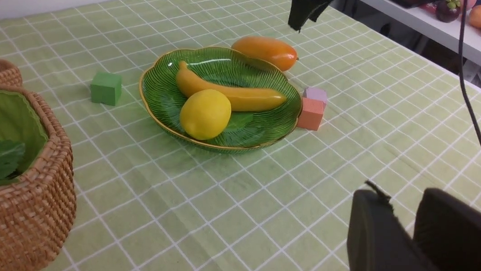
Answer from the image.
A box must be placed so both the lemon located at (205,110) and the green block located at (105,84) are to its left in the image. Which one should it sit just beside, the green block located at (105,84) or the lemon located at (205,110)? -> the lemon
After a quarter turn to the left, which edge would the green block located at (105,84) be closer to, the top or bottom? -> bottom
